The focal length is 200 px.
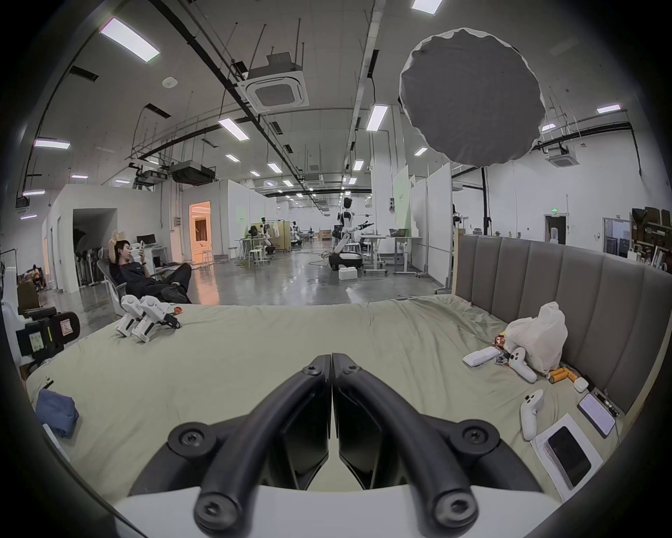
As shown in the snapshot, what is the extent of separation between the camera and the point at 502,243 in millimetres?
643

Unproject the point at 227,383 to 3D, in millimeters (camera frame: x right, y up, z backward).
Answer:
(-294, -307, -429)

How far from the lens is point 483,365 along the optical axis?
43.3 centimetres

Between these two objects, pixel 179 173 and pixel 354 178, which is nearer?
pixel 179 173

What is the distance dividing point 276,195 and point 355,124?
12.988 feet

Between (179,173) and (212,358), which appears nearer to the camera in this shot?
(212,358)

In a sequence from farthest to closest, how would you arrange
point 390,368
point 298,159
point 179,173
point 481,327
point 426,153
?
point 298,159
point 426,153
point 179,173
point 481,327
point 390,368

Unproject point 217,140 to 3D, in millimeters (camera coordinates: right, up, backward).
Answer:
(-4057, 4415, -5058)

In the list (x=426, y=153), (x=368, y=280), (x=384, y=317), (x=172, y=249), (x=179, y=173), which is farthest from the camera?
(x=426, y=153)

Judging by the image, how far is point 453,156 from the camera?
3.003 ft

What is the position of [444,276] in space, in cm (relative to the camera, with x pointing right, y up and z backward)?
(154.7, -10.3, -258.7)

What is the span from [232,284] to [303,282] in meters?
1.442

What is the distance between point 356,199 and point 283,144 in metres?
3.512

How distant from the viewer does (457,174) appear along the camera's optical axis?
7.050m

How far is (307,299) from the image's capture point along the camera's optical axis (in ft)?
8.816

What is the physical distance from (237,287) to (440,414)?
3.637 meters

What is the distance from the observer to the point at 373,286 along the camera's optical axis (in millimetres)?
3083

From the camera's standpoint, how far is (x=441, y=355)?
52.3cm

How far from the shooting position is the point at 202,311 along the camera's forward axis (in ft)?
2.954

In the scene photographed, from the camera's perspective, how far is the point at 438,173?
8.195 ft

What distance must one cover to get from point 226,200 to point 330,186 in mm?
3998

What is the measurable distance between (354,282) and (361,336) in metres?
2.638

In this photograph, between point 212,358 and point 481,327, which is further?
point 481,327
